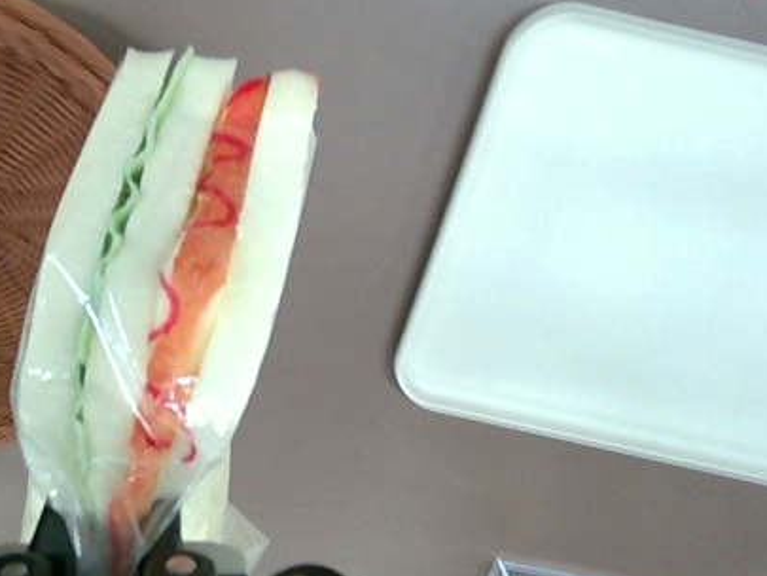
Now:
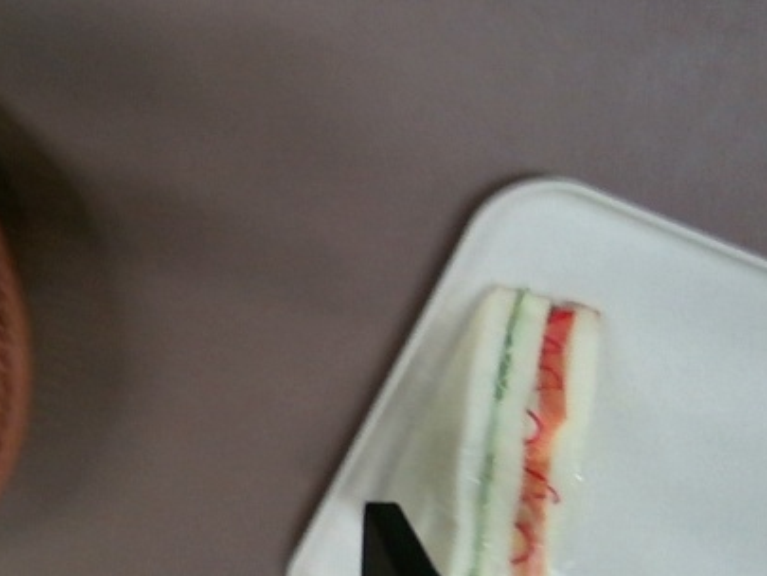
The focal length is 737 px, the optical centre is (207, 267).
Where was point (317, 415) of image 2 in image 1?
[402, 232]
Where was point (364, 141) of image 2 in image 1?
[414, 4]
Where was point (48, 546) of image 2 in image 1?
hidden
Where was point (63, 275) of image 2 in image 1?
hidden
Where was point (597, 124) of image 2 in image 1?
out of view
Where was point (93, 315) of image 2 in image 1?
hidden
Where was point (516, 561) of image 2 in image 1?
hidden
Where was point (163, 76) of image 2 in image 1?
out of view
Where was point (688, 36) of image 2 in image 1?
out of view
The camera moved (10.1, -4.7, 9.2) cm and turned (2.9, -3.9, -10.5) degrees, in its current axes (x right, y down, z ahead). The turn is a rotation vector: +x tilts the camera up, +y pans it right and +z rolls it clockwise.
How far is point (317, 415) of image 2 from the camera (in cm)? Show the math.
In image 1: (402, 232)
Lens distortion: small
With the camera's turn undone = (402, 232) rotated by (-2.9, 3.9, 10.5) degrees = (456, 310)
Shift in x = 456 - 317 = 139 px
Pixels from centre = 456 - 207 = 249 px
Depth = (focal length * move right - pixels from centre * move ahead) / shift = (737 * 10.1 - 249 * 9.2) / 139 = (7443.7 - 2290.8) / 139 = 5152.9 / 139 = 37.1 cm
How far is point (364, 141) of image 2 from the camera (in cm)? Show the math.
In image 1: (414, 4)
Lens distortion: small
With the camera's turn undone = (414, 4) rotated by (-2.9, 3.9, 10.5) degrees = (507, 86)
Shift in x = 507 - 364 = 143 px
Pixels from centre = 507 - 207 = 300 px
Depth = (focal length * move right - pixels from centre * move ahead) / shift = (737 * 10.1 - 300 * 9.2) / 143 = (7443.7 - 2760) / 143 = 4683.7 / 143 = 32.8 cm
